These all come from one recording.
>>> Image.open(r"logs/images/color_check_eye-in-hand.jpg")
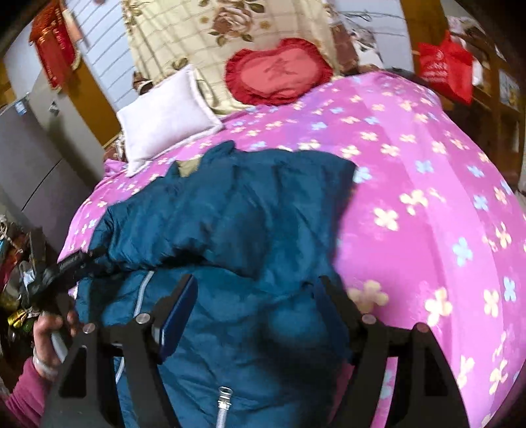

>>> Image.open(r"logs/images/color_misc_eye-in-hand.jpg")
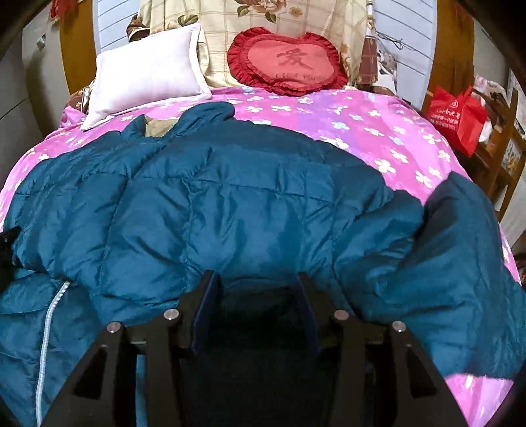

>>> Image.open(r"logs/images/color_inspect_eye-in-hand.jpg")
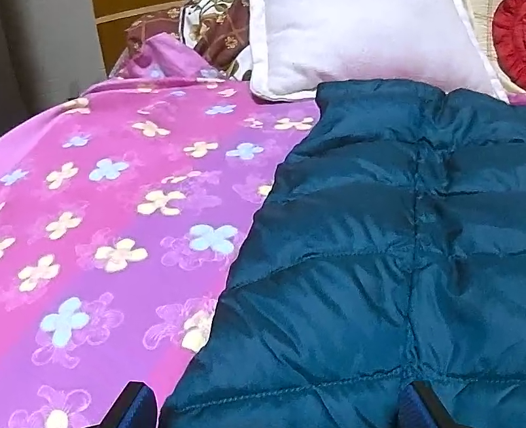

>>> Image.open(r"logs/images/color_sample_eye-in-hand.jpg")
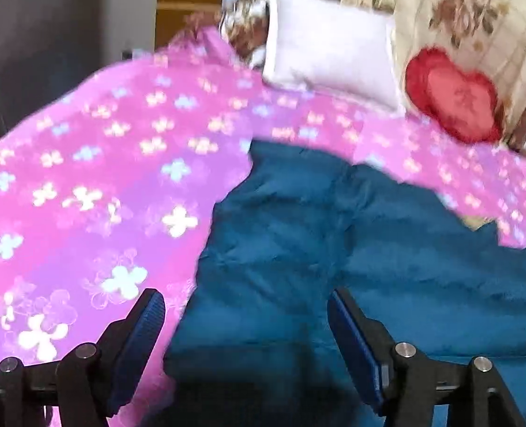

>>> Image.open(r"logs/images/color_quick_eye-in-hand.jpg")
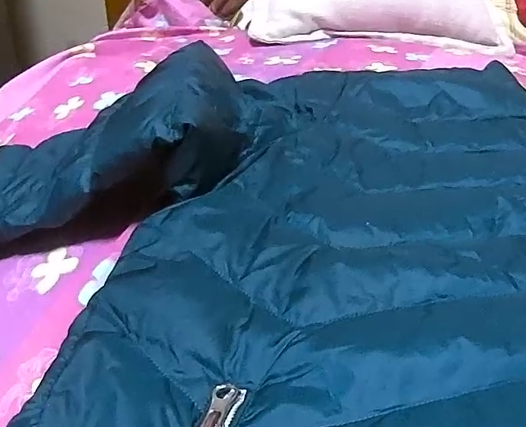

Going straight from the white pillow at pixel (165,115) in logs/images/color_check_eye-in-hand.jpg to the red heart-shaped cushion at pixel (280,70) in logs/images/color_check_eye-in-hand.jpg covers 486 millimeters.
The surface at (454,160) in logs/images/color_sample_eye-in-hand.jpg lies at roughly 577 millimeters from the camera.
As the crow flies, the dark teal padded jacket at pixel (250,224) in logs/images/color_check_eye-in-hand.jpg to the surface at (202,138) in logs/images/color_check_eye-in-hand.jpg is 520 millimeters.
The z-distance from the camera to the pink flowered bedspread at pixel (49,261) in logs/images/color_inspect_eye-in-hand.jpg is 291 millimeters.
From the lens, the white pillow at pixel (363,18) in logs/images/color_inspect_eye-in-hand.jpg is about 558 millimeters away.
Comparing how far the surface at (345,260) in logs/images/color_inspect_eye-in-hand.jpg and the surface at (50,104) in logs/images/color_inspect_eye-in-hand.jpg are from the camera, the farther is the surface at (50,104) in logs/images/color_inspect_eye-in-hand.jpg.
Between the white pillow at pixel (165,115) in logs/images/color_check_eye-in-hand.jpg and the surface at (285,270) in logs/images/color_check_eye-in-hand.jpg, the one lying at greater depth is the white pillow at pixel (165,115) in logs/images/color_check_eye-in-hand.jpg.
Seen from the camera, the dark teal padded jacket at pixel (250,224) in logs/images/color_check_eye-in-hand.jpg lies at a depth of 220 millimeters.
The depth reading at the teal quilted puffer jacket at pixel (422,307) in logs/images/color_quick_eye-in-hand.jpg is 190 millimeters.
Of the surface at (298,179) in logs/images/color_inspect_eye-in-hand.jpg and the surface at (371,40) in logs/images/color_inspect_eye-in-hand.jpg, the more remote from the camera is the surface at (371,40) in logs/images/color_inspect_eye-in-hand.jpg.
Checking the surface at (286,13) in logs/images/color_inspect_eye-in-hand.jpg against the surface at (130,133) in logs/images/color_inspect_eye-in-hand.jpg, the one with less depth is the surface at (130,133) in logs/images/color_inspect_eye-in-hand.jpg.
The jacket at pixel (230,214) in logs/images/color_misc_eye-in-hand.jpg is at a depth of 129 millimeters.
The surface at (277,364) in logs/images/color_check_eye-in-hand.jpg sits 145 millimeters from the camera.
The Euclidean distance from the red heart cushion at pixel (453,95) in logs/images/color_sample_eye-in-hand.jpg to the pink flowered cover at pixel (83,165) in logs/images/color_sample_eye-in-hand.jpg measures 1086 millimeters.
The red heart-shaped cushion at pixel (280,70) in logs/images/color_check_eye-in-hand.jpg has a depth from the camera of 630 millimeters.
